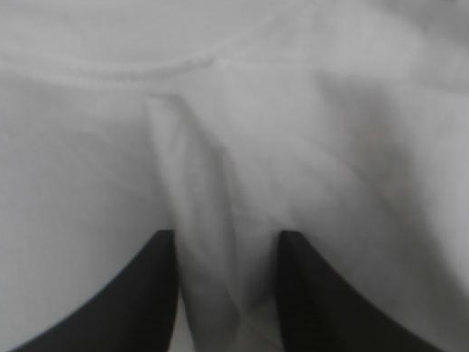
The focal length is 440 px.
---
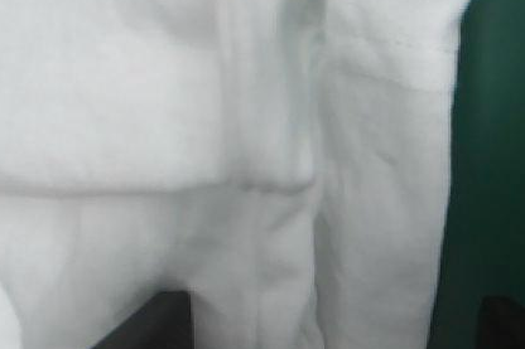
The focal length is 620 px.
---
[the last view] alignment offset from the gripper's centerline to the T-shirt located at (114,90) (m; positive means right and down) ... [-0.036, -0.050]
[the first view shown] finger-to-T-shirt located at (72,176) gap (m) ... 0.053
